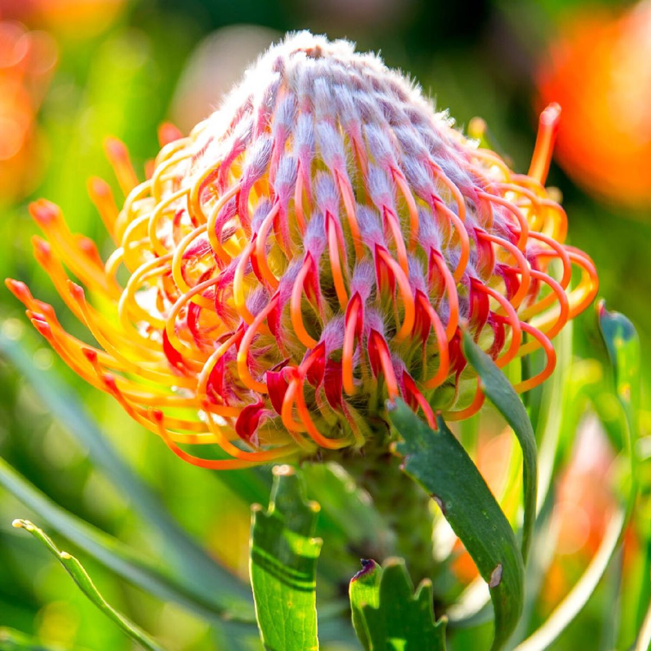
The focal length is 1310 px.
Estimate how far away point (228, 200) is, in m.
0.22
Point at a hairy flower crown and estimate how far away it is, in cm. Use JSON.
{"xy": [313, 265], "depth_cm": 21.5}
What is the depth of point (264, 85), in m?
0.23
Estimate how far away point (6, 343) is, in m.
0.27
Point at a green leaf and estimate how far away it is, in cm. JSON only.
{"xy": [517, 424], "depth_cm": 20.2}
